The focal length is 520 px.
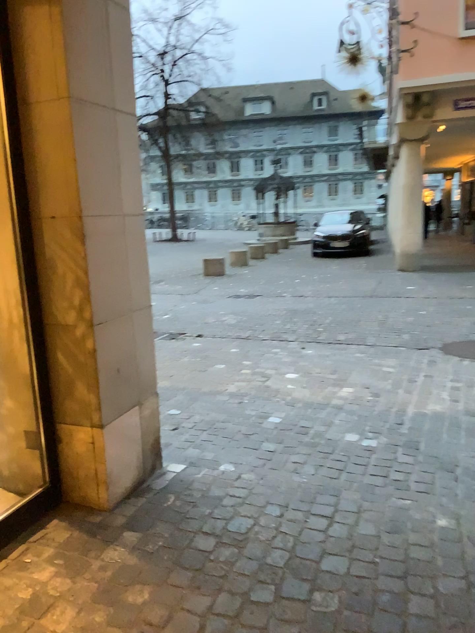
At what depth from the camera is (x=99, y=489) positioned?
230 cm

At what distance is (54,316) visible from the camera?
2227 millimetres

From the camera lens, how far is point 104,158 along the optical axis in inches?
87.5

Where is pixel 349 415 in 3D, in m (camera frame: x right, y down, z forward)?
(0.74, 0.70, 3.45)

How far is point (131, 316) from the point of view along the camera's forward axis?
245 centimetres

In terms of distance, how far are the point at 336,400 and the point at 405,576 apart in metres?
1.91

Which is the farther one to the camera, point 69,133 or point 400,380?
point 400,380

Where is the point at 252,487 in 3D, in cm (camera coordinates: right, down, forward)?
(8, 85, 252)

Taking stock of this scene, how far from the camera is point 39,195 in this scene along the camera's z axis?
2135 millimetres

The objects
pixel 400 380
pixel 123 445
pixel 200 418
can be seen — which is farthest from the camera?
pixel 400 380

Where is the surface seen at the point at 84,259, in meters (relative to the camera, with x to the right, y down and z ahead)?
(-0.63, -0.21, 2.16)

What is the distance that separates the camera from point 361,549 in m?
2.01

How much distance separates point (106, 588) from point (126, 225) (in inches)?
57.0

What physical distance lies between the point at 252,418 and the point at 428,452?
1.11m

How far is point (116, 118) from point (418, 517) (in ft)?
7.00

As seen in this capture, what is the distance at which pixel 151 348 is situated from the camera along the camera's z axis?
8.75 feet

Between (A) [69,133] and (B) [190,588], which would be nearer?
(B) [190,588]

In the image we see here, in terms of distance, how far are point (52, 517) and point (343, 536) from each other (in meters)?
1.25

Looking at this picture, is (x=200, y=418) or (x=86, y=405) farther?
(x=200, y=418)

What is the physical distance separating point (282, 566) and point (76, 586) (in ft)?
2.41

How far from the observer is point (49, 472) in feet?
7.89

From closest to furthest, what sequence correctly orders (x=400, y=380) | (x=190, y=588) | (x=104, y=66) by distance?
(x=190, y=588) < (x=104, y=66) < (x=400, y=380)

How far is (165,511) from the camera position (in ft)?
7.54
